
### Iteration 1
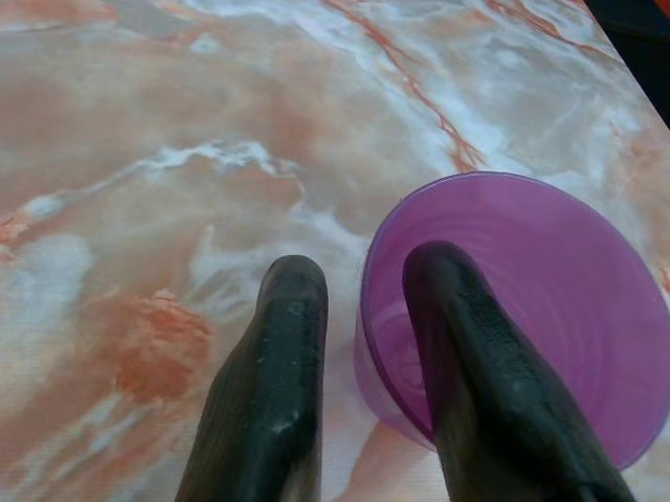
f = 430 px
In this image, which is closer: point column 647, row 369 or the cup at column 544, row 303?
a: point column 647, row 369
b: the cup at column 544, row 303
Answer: a: point column 647, row 369
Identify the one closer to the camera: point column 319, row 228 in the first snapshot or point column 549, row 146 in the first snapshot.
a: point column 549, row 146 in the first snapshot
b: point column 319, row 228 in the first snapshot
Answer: b: point column 319, row 228 in the first snapshot
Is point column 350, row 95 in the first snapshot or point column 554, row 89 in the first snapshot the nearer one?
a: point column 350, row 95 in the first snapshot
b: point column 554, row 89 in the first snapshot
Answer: a: point column 350, row 95 in the first snapshot

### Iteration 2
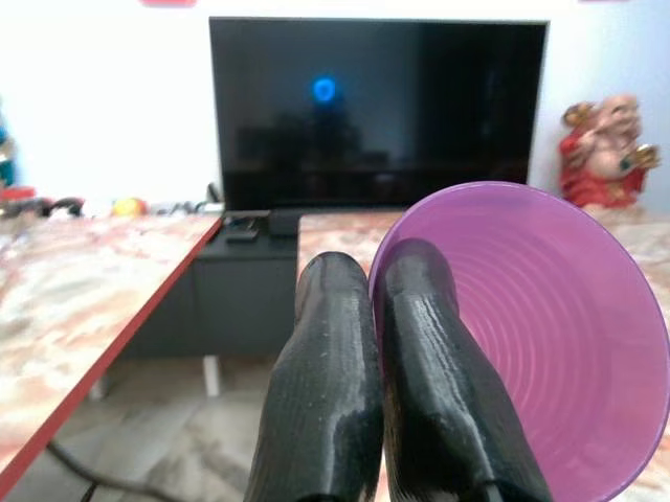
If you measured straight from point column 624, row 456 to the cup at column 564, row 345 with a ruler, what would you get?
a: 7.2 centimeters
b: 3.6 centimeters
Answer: b: 3.6 centimeters
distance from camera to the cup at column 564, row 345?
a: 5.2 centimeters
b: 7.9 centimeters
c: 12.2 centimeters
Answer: c: 12.2 centimeters
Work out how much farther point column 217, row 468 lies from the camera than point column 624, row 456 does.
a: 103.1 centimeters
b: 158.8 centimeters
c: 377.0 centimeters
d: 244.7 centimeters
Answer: a: 103.1 centimeters
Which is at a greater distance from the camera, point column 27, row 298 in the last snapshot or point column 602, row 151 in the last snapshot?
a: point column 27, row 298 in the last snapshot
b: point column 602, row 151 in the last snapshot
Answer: b: point column 602, row 151 in the last snapshot
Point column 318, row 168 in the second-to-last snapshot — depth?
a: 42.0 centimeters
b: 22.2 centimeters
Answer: b: 22.2 centimeters
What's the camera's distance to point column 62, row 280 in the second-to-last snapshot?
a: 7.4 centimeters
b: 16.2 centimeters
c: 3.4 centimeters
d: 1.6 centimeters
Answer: b: 16.2 centimeters
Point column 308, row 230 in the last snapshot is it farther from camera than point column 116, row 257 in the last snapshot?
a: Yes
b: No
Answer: a: Yes
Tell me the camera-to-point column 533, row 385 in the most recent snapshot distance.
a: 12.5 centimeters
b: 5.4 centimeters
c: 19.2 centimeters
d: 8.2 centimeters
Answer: a: 12.5 centimeters
